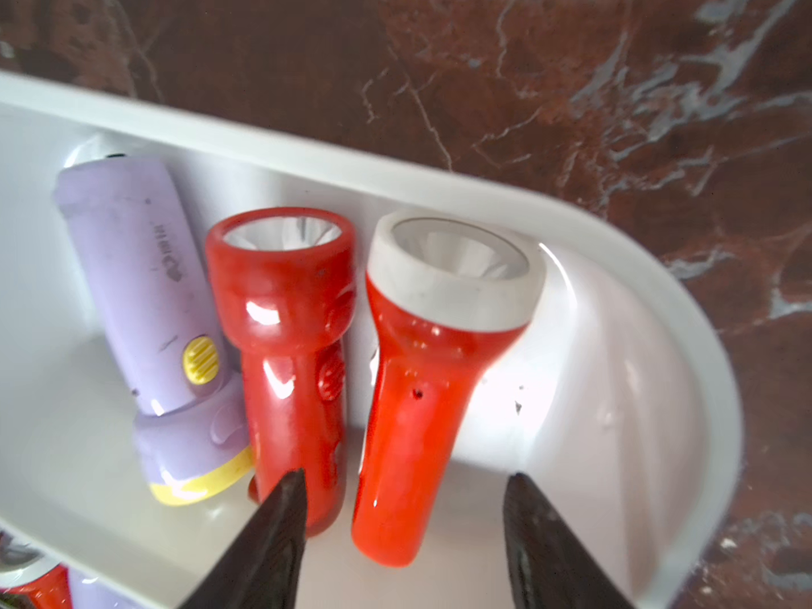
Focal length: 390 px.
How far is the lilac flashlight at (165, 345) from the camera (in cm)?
13.3
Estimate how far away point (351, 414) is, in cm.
17.0
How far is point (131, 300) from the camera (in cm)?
13.7
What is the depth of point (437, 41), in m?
0.117
